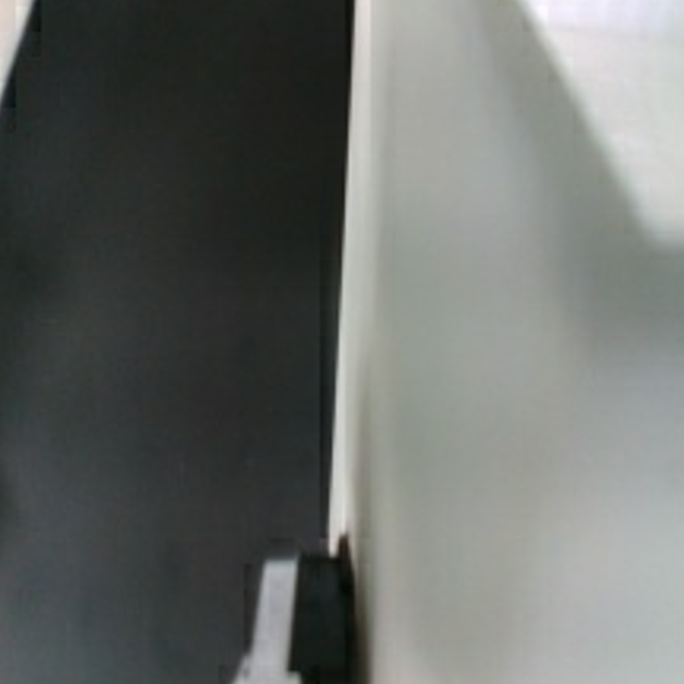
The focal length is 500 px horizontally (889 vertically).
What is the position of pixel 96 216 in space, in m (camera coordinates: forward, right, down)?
(0.181, -0.088, -0.025)

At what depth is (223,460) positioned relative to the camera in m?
0.212

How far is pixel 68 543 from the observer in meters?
0.214

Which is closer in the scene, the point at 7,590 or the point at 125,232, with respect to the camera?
the point at 125,232

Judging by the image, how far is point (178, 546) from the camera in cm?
22.0

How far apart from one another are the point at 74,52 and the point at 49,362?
0.223 feet

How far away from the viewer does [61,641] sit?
0.226 metres

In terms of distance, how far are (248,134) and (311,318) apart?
1.85 inches

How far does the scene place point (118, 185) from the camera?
17.9 cm

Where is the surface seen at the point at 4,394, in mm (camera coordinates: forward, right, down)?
(194, -129, 11)

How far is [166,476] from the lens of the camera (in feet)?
0.692

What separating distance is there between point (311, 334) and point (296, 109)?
0.051 meters

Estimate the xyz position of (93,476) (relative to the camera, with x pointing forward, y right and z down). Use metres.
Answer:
(0.207, -0.101, 0.031)

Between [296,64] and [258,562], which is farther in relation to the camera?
[258,562]

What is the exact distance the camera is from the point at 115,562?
0.219 metres

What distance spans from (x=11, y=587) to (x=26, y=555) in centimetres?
1.3

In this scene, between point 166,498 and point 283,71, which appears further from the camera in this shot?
point 166,498

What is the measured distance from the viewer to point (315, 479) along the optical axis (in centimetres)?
21.9

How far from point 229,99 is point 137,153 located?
3.4cm

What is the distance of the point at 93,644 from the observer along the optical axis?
0.228 m

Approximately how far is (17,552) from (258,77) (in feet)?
0.498
